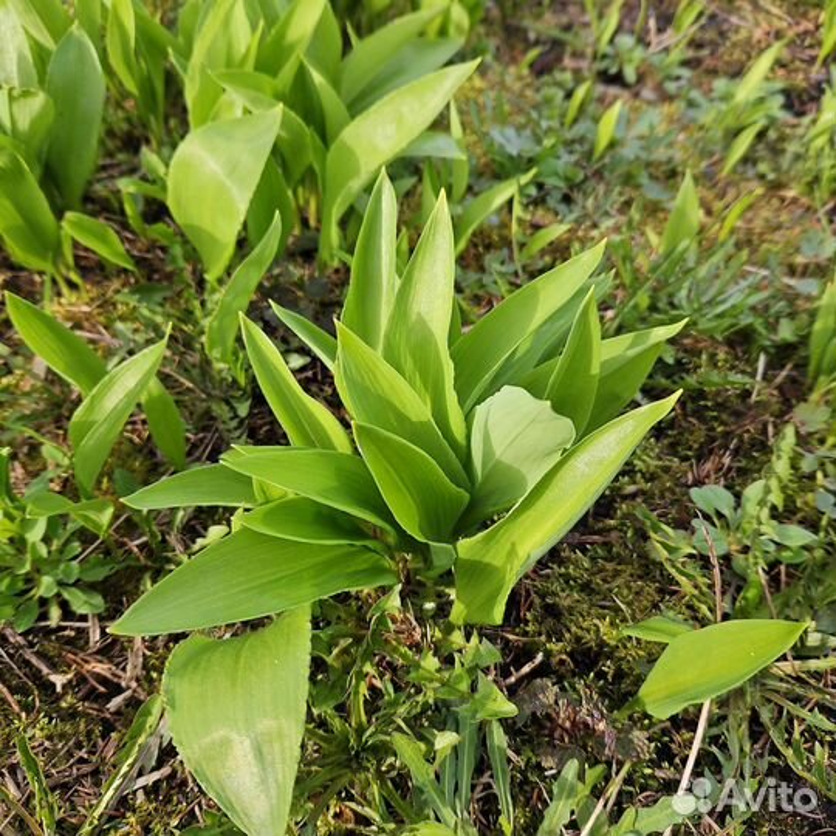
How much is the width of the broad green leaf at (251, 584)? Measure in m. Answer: 0.040 m
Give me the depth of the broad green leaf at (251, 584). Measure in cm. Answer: 57.8 cm
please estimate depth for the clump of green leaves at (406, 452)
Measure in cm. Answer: 55.5 cm
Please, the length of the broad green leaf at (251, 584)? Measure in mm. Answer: 128 mm
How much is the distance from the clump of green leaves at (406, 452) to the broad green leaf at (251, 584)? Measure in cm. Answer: 9.7 cm
